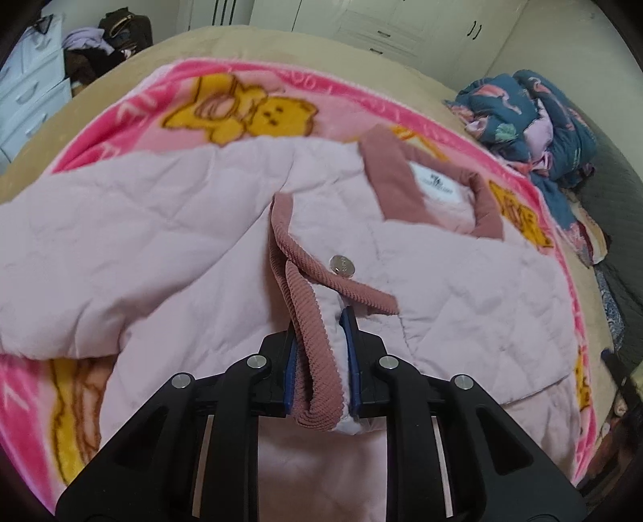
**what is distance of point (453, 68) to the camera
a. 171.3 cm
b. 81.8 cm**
a

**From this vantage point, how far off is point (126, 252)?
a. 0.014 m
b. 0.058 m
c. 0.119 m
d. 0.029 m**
c

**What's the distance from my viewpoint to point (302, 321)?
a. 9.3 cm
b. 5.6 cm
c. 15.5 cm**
a

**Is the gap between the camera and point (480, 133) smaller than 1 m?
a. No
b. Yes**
b

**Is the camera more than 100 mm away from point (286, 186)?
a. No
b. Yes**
b

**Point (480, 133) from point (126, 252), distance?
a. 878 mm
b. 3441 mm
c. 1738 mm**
a

